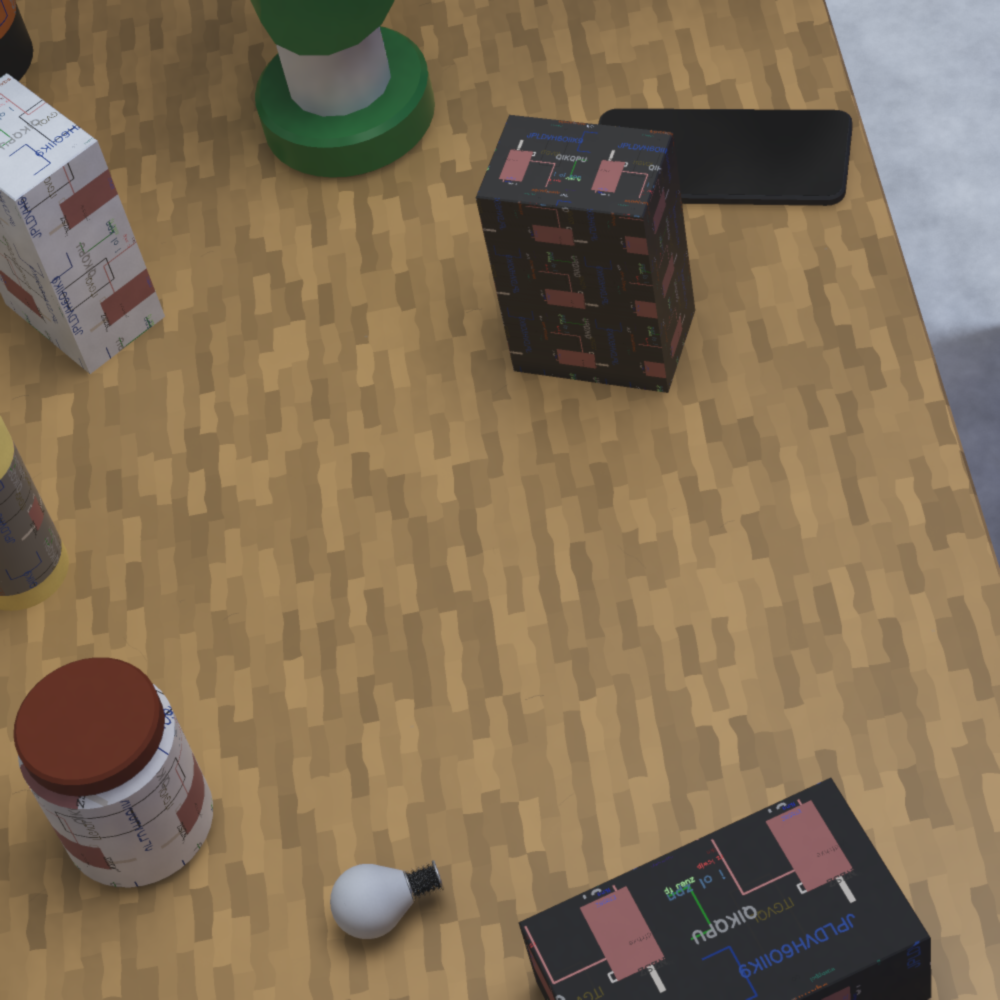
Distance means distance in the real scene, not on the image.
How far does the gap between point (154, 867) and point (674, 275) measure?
0.445m

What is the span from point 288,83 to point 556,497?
356 millimetres

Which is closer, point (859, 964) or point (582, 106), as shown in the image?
point (859, 964)

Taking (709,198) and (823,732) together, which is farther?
(709,198)

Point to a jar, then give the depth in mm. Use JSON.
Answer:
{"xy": [113, 772], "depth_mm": 1211}

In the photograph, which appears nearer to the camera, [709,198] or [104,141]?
[709,198]

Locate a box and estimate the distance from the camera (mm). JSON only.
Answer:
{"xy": [588, 251], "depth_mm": 1359}

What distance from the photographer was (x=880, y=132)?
2644mm

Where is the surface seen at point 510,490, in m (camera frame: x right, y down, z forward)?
(0.006, -0.005, 1.416)

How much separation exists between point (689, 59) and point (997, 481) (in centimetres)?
86.1

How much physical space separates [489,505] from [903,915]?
379 mm

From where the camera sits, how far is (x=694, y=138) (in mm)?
1553

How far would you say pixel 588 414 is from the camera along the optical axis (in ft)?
4.729

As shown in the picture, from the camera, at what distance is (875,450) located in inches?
54.93

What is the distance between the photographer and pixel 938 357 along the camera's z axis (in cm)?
244.7

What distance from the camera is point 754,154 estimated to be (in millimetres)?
1537

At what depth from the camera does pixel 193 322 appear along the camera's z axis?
1.532 metres

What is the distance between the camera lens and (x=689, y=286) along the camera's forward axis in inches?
57.17

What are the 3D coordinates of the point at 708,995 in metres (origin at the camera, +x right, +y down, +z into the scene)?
(0.097, 0.229, 1.139)
